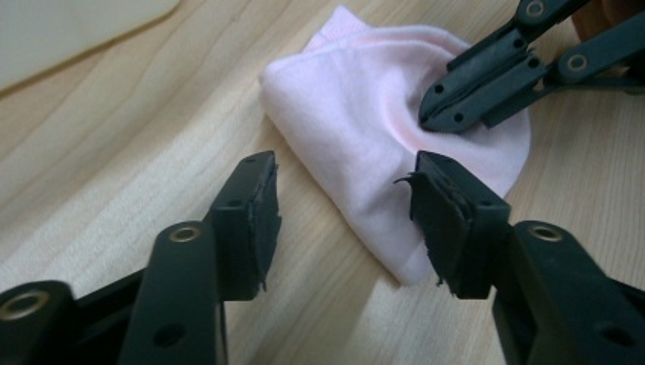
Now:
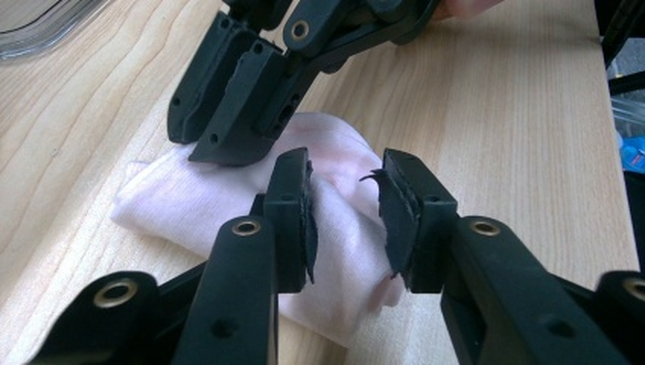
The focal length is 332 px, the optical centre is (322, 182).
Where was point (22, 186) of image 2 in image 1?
[204, 34]
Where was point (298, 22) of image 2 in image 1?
moved
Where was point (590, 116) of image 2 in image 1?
out of view
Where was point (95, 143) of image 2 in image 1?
[267, 22]
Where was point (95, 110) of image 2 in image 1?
out of view
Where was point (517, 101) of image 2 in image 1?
[622, 117]
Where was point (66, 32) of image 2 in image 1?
out of view
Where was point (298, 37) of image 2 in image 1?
moved
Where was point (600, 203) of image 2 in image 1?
out of view
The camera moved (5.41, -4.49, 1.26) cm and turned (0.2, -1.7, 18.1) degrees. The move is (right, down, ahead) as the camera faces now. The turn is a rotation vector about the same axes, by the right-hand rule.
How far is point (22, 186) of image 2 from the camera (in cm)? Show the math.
Same point in image 1: (204, 34)
Lens distortion: small
With the camera's turn undone = (204, 34) rotated by (-0.2, 1.7, -18.1) degrees = (176, 79)
Shift in x = 176 - 22 = 154 px
Pixels from centre = 176 - 322 = -146 px
Depth = (focal length * move right - pixels from centre * move ahead) / shift = (332 * 5.41 - (-146) * 1.26) / 154 = (1796.12 - (-183.96)) / 154 = 1980.08 / 154 = 12.9 cm
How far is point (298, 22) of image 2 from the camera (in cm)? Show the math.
Same point in image 1: it moved, so can't triangulate
Depth: about 8.2 cm
